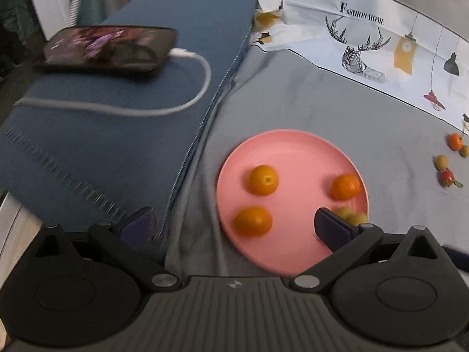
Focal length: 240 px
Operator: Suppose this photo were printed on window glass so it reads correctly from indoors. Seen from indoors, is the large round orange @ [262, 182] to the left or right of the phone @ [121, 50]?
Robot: right
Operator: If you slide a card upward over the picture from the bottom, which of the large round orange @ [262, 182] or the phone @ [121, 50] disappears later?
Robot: the phone
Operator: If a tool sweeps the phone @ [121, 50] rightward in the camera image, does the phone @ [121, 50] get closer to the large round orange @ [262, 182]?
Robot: yes
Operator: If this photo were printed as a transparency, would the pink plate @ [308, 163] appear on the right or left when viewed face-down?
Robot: left
